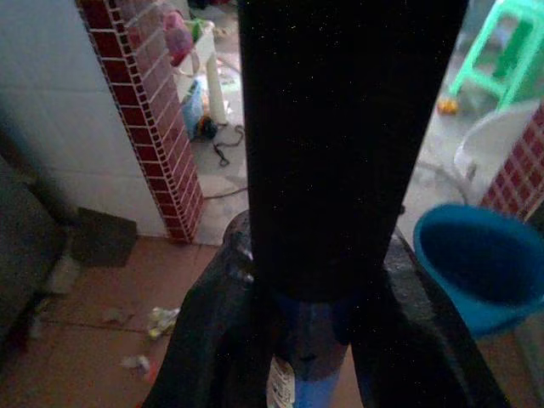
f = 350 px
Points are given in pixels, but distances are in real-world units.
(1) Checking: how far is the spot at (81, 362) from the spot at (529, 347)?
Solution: 106.7 cm
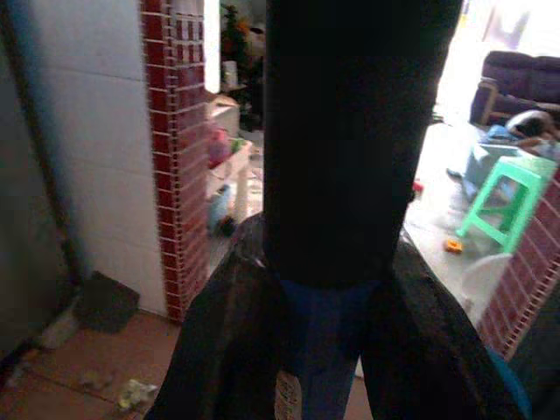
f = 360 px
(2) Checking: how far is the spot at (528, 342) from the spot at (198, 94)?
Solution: 99.8 cm
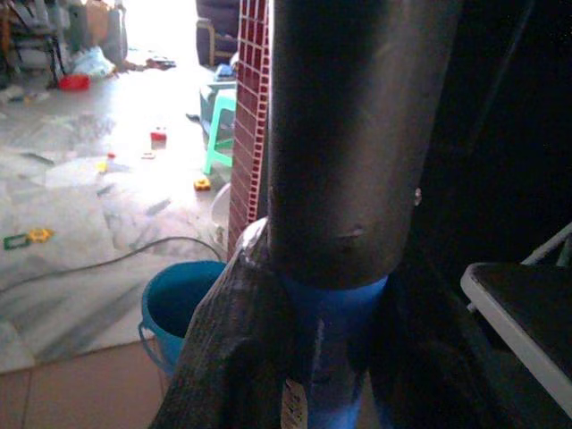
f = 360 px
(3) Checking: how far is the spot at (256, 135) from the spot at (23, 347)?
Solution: 81.2 cm
